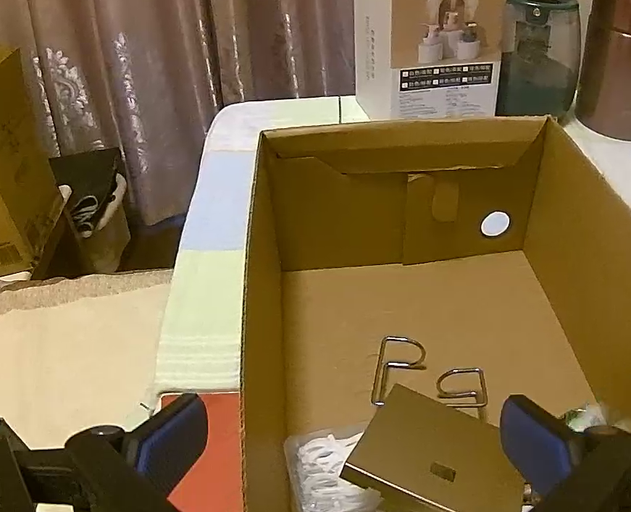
Out of the spot at pixel column 571, row 130 and the spot at pixel column 202, row 18, which is closer in?
The spot at pixel column 571, row 130.
From where the camera is, is the spot at pixel column 450, row 36 the more distant one compared to the spot at pixel column 171, row 355?
Yes.
Camera-wise, the spot at pixel column 103, row 101 or the spot at pixel column 34, row 143, which is closer?
The spot at pixel column 34, row 143.
Not the pixel distance, the real one: how far is the spot at pixel column 171, row 355 from the spot at pixel column 500, row 266, in meters?
0.269 metres.
What's the distance between the spot at pixel column 450, row 36 and the spot at pixel column 202, row 18, in meters?
1.046 metres.
How far is the spot at pixel column 500, row 266 from me, looking through this camera, in meters?
0.425 metres.
